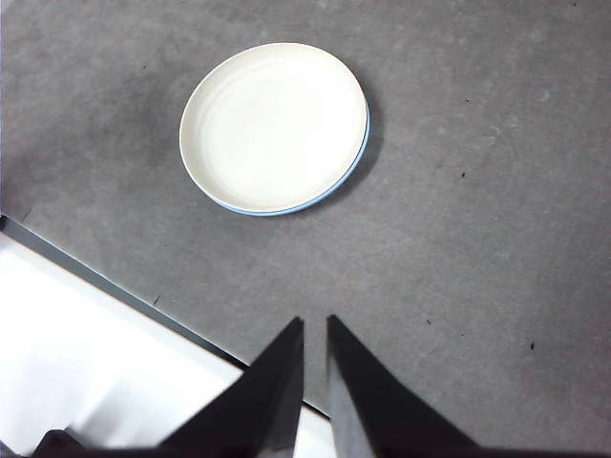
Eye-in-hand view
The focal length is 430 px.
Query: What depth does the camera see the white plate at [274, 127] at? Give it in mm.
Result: 478 mm from the camera.
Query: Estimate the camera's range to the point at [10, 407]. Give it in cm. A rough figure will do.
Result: Depth: 43 cm.
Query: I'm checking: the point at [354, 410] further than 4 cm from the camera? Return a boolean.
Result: true
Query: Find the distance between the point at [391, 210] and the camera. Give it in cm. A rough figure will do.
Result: Somewhere near 42 cm.
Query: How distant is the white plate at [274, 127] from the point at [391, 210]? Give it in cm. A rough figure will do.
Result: Around 16 cm.
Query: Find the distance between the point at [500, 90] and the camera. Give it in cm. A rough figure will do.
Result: Around 45 cm.
